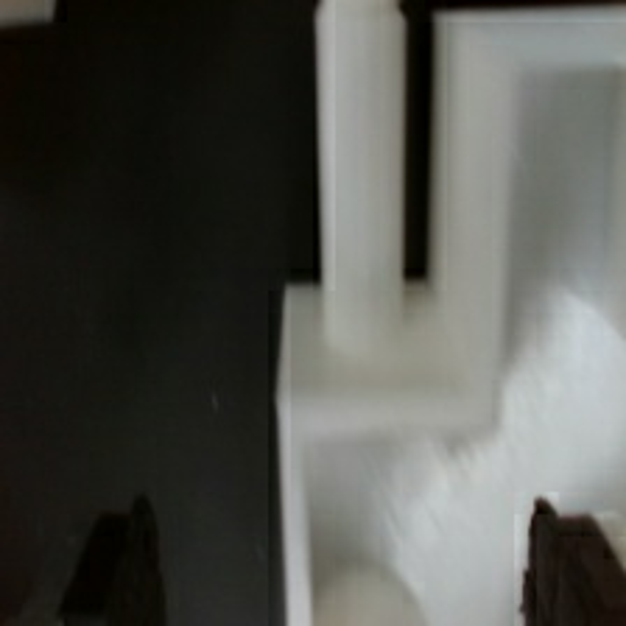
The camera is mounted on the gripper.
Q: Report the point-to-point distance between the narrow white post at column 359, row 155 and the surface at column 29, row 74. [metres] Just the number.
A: 0.068
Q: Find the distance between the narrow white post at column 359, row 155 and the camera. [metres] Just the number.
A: 0.077
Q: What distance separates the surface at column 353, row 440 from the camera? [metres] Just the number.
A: 0.102
